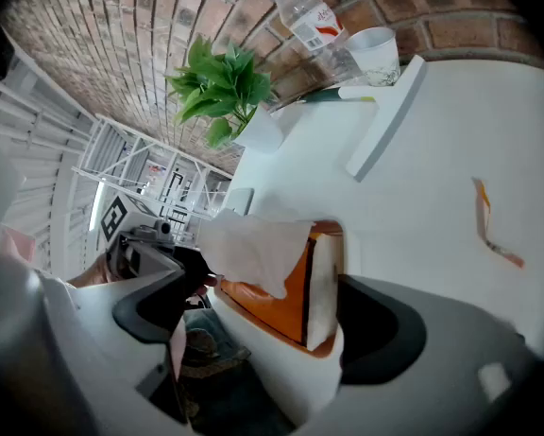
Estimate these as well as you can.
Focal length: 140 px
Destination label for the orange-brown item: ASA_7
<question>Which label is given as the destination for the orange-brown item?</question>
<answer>The label is ASA_7.</answer>
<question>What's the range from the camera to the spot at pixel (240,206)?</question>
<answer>0.350 metres</answer>
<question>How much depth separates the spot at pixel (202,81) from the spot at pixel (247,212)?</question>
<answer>0.163 metres</answer>
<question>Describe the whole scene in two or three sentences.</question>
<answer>A wide-angle view shows a white table beside a brick wall, with gripper fingers reaching in from the bottom. On the table are a green plant in a white pot, a clear bottle, a white cup and an orange-brown tray-like item with white material on it. To the left, a device with a black-and-white square marker is visible in front of a bright room with white framework.</answer>
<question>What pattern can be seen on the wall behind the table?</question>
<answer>The wall has a pattern of reddish-brown bricks with paler mortar lines between them.</answer>
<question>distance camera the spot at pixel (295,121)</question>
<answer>0.288 metres</answer>
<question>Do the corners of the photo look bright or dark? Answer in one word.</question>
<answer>Dark</answer>
